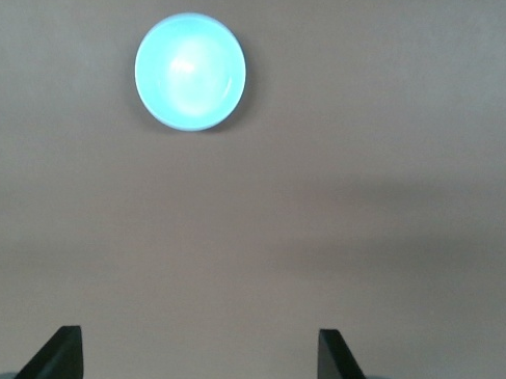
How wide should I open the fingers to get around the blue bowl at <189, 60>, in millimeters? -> It measures about 118 mm.
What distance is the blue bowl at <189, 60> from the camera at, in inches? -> The blue bowl at <189, 60> sits about 18.2 in away.
